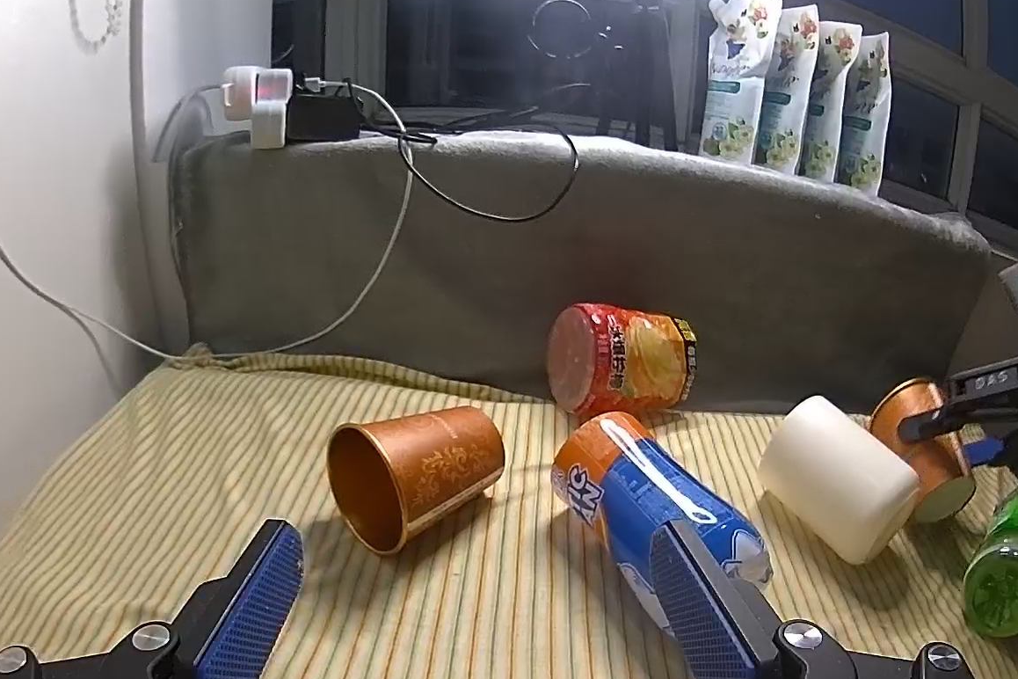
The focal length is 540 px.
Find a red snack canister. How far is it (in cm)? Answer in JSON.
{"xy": [618, 368], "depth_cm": 37.2}
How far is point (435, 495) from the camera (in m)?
0.27
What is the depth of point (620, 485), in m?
0.26
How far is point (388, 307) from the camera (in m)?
0.46
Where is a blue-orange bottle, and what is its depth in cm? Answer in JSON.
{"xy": [654, 507], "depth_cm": 24.3}
